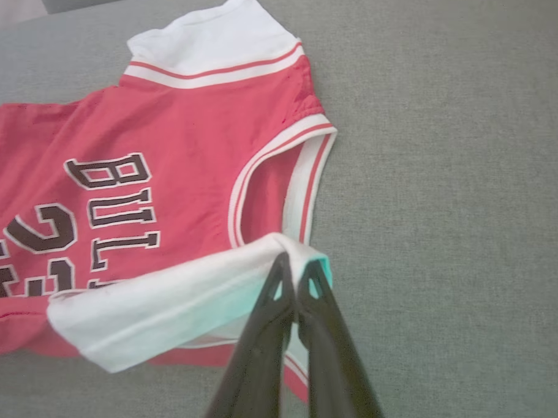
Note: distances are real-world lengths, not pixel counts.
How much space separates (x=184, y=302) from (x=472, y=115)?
0.777 feet

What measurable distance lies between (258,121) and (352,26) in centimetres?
12.6

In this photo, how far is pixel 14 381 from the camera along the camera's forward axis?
0.23 metres

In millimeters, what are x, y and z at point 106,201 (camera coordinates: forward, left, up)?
(244, 136, 5)

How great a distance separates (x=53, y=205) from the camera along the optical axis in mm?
246

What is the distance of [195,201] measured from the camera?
229 millimetres

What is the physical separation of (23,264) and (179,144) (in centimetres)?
15.7

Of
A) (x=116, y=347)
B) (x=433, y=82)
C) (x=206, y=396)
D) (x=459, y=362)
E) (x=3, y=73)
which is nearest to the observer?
(x=116, y=347)

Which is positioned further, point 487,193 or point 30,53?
point 30,53

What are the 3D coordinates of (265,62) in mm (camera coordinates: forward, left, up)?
(258, 11, 120)

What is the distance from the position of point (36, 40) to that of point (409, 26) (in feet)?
1.32

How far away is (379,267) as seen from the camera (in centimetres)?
20.2

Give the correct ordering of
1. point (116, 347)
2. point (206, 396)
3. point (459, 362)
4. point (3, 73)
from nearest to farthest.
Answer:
1. point (116, 347)
2. point (459, 362)
3. point (206, 396)
4. point (3, 73)

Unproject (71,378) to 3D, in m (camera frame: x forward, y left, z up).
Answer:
(0.225, 0.162, -0.131)

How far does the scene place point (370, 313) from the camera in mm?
196

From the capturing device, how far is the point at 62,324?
137 mm

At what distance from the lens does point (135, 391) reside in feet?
0.70

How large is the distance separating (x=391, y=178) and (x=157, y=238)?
0.581ft

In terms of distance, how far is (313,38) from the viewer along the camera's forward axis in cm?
27.5

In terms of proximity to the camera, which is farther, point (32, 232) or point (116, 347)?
point (32, 232)

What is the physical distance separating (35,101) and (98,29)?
4.04 inches

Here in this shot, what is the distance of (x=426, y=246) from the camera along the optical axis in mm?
201

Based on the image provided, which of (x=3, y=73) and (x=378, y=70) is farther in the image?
(x=3, y=73)
